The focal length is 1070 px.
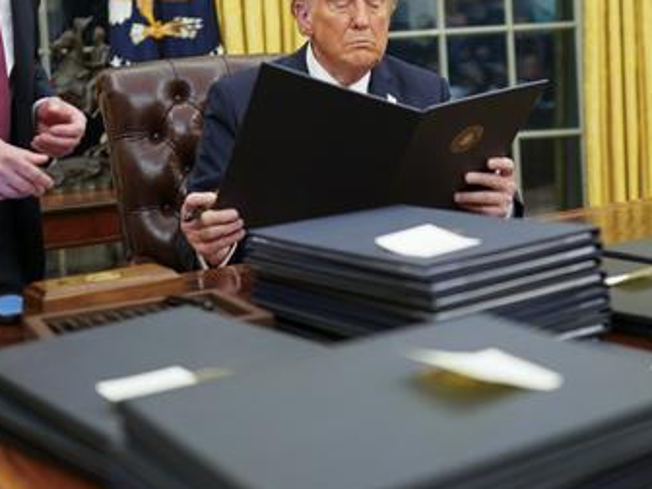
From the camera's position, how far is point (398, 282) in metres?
1.04

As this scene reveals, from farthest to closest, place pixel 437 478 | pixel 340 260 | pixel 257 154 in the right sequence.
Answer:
pixel 257 154 > pixel 340 260 > pixel 437 478

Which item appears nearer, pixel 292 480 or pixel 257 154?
pixel 292 480

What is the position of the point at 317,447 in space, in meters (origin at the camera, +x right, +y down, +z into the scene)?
(0.00, 0.11, 0.62)

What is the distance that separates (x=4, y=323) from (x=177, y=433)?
2.72 ft

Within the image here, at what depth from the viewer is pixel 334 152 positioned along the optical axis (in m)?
1.59

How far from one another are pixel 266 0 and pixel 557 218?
2570 millimetres

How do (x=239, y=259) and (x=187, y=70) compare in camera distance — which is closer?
(x=239, y=259)

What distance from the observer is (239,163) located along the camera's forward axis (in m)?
1.59

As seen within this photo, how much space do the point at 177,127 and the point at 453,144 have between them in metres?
1.08

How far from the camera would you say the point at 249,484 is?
58cm

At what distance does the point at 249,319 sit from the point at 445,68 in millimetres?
3802

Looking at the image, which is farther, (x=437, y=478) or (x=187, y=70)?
(x=187, y=70)

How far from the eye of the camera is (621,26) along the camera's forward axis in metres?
4.63

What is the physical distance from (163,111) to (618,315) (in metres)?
1.62

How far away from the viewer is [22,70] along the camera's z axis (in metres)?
1.95

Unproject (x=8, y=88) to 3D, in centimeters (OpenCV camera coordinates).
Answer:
(-57, -28, 192)

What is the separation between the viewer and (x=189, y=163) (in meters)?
2.59

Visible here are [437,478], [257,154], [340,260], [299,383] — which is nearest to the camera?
[437,478]

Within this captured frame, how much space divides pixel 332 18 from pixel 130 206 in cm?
68

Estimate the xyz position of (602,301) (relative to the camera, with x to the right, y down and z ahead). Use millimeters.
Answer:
(295, 61, 1135)

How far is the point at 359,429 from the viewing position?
0.64 m

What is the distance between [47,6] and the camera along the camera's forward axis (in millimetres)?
4390
